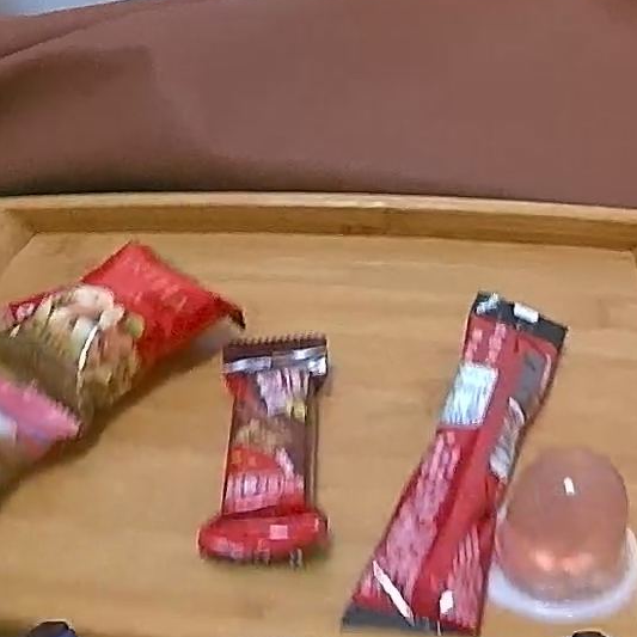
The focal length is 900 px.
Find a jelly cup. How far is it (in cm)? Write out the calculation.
Pixel: (565, 540)
Endpoints: (559, 623), (584, 447)
Size in pixels = √((584 − 559)² + (623 − 447)²) = 178 px
Actual size ≈ 4.9 cm
Distance from the camera = focal length × actual size ÷ size in pixels = 900 × 4.9 ÷ 178 = 24.8 cm
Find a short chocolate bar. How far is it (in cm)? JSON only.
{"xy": [269, 451], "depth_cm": 27.0}
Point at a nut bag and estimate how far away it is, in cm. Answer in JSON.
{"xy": [105, 331], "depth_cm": 30.1}
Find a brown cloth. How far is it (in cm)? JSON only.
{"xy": [344, 80], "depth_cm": 45.3}
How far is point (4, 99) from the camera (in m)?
0.46
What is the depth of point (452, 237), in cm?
39.8
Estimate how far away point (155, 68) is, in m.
0.45
